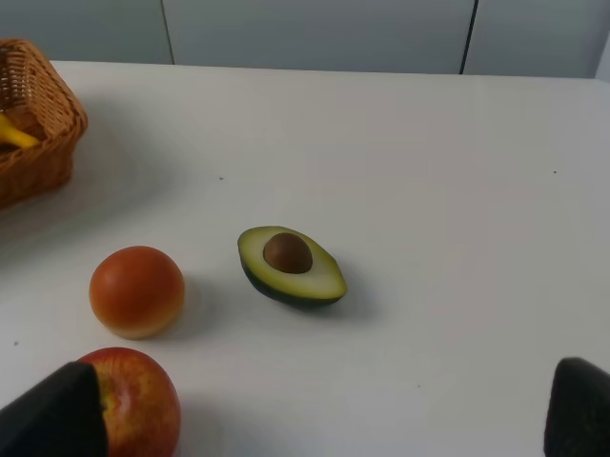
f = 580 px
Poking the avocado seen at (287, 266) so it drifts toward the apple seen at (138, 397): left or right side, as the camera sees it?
Right.
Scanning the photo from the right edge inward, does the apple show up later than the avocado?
Yes.
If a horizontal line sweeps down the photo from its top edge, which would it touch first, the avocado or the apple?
The avocado.
